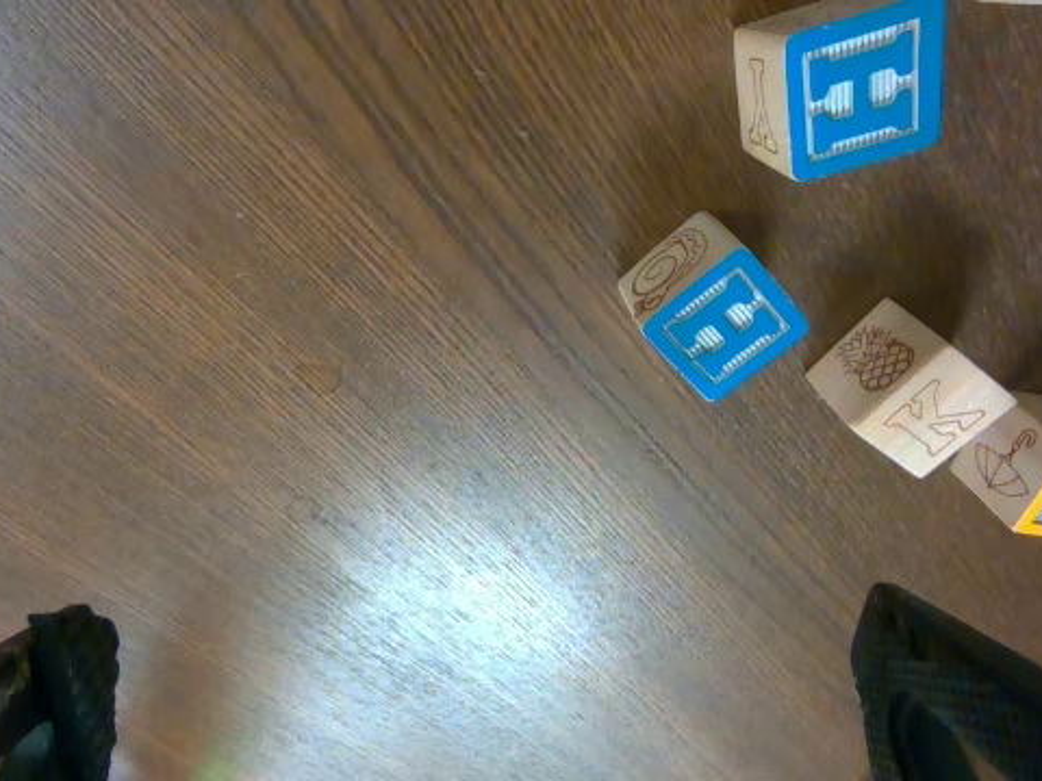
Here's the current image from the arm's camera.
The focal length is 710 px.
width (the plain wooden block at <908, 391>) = 4.0 cm
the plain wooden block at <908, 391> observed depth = 17.4 cm
